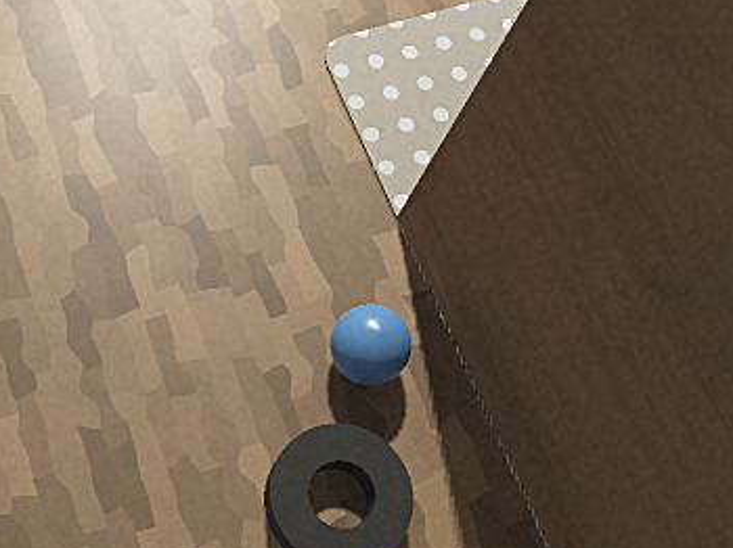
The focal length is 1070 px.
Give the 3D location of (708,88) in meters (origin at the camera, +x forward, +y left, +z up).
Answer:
(0.349, -0.101, 0.056)

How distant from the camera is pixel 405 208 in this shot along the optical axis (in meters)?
0.576

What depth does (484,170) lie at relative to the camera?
1.600 ft

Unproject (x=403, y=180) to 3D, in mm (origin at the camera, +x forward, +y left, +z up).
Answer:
(598, -19, 51)

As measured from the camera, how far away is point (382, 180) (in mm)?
595

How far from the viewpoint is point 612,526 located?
478 millimetres

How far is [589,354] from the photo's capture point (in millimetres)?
454

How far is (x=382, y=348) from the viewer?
0.518 meters

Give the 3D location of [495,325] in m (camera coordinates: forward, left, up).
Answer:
(0.522, -0.059, -0.024)

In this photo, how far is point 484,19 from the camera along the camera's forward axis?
65.2cm

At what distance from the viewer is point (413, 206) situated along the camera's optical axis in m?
0.566

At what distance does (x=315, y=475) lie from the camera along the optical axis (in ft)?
1.725
